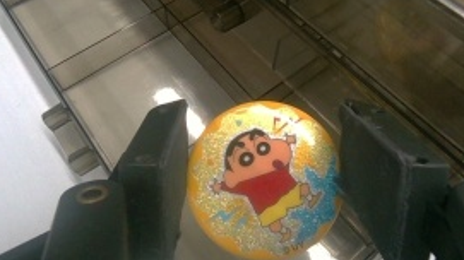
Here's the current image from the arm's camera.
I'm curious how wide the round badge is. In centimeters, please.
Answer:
~3.4 cm
